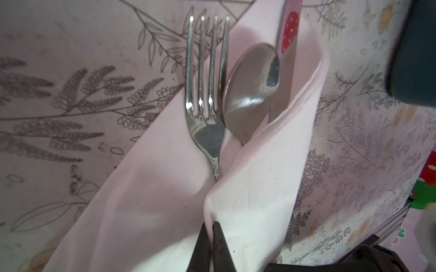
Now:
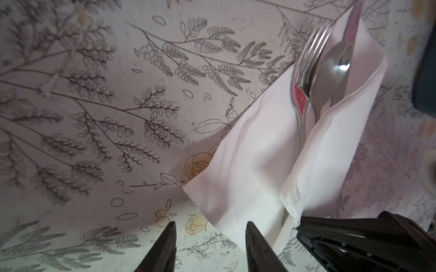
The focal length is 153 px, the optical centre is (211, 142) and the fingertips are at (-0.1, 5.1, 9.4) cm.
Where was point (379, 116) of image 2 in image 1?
[342, 118]
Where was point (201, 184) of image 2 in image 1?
out of view
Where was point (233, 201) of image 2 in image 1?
out of view
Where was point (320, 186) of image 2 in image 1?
[263, 234]
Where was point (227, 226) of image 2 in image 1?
out of view
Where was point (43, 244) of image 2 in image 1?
out of view
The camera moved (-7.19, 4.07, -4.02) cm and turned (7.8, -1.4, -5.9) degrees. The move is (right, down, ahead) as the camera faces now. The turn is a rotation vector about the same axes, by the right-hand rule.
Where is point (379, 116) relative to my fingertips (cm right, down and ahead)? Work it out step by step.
In image 1: (342, 118)
Lens distortion: small
Without the rotation = (342, 118) rotated by (-7.8, 1.4, 5.9) degrees = (349, 153)
Parallax in y = 153 - 116 = 37 px
Pixels from centre = 153 - 142 = 11 px
Depth = (focal length * move down - pixels from centre * move ahead) / parallax = (153 * 4.07 - 11 * (-4.02)) / 37 = (622.71 - (-44.22)) / 37 = 666.93 / 37 = 18.0 cm
Right of the camera = (x - centre x) * depth / focal length = (379 - 211) * 18.0 / 153 = 19.8 cm
Down from the camera = (y - centre y) * depth / focal length = (116 - 142) * 18.0 / 153 = -3.1 cm
Offset = (right, down, depth) - fingertips = (19.8, -3.1, 18.0) - (-0.1, 5.1, 9.4) = (19.9, -8.2, 8.6) cm
Between the fingers? no
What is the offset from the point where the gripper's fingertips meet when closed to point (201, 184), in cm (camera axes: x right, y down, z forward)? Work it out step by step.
In image 1: out of view, so can't triangulate
Depth: about 10.0 cm
Right of the camera: about -0.7 cm
Down from the camera: about 2.5 cm
Offset = (right, down, depth) - fingertips = (-0.7, 2.5, 10.0) - (-0.1, 5.1, 9.4) = (-0.6, -2.6, 0.6) cm
Between the fingers? no
